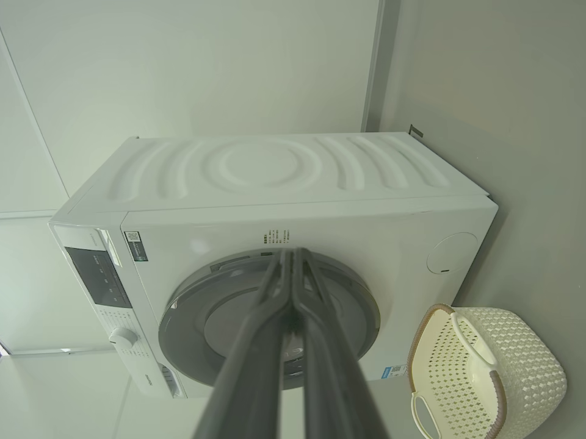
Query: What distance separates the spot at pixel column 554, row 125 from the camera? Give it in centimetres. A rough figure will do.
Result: ~43 cm
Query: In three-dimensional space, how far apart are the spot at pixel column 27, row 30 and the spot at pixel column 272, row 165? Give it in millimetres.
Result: ~777 mm
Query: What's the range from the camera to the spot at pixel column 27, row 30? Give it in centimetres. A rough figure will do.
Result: ~76 cm
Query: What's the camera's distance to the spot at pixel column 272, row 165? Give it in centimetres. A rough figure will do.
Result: ~60 cm
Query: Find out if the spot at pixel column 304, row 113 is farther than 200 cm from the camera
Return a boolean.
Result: false
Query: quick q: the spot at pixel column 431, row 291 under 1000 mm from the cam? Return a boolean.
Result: true
